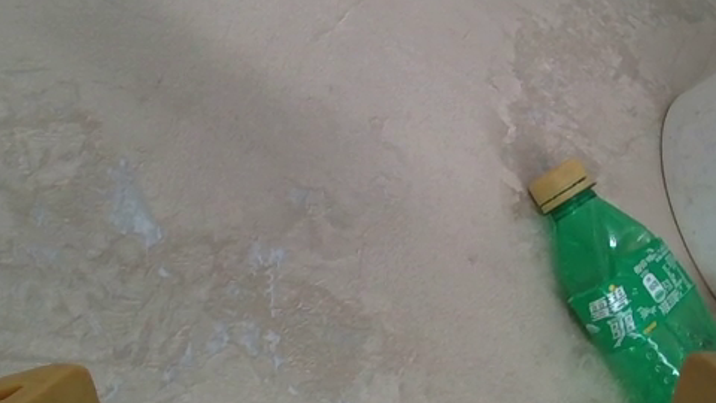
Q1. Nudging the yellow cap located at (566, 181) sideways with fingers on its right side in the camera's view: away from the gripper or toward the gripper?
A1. Toward the gripper

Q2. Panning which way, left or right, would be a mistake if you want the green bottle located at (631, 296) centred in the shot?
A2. Left

